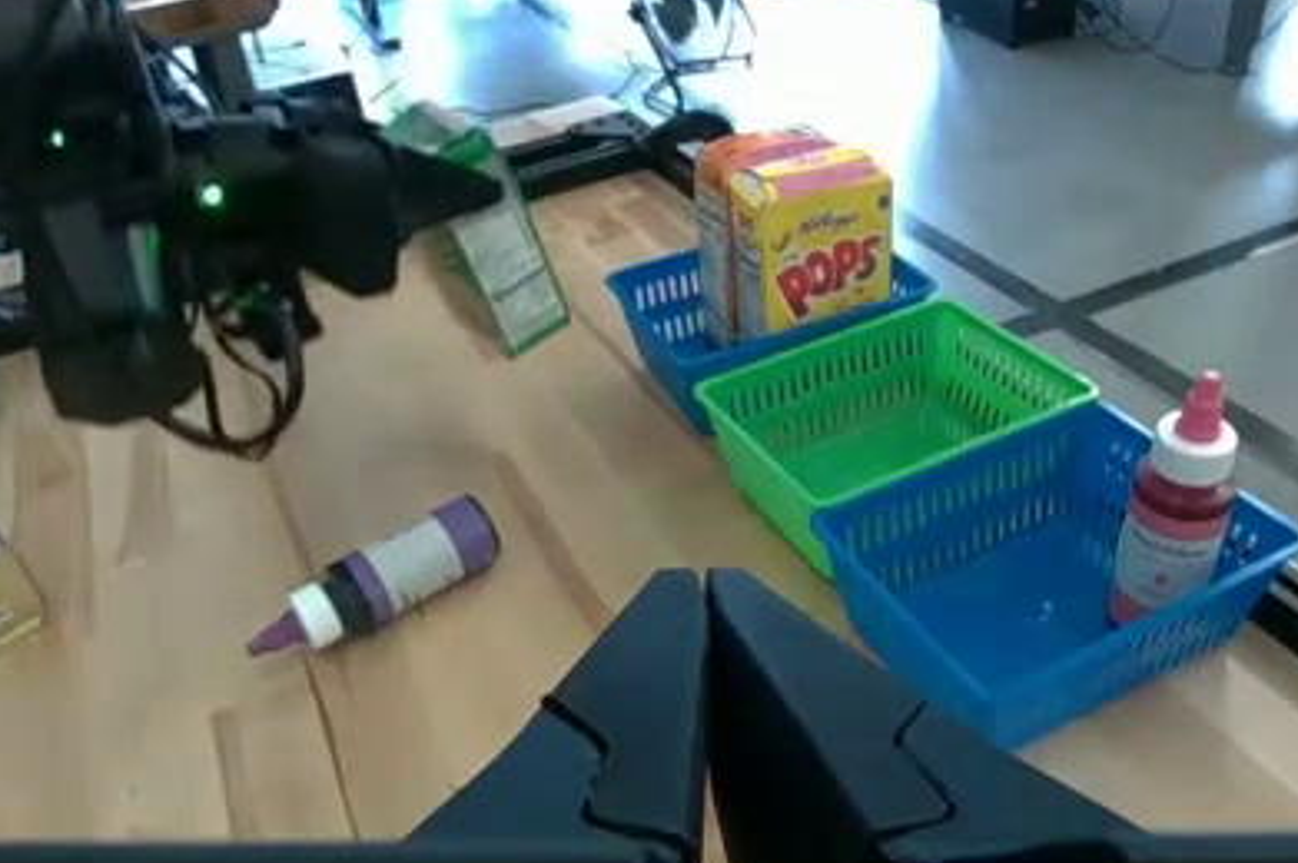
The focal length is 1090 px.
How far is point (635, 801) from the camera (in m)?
0.063
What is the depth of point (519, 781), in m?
0.065
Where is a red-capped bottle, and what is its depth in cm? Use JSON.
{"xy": [1173, 532], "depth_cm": 39.7}
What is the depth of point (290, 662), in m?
0.483
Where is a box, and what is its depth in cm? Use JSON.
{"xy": [805, 200], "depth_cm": 52.2}
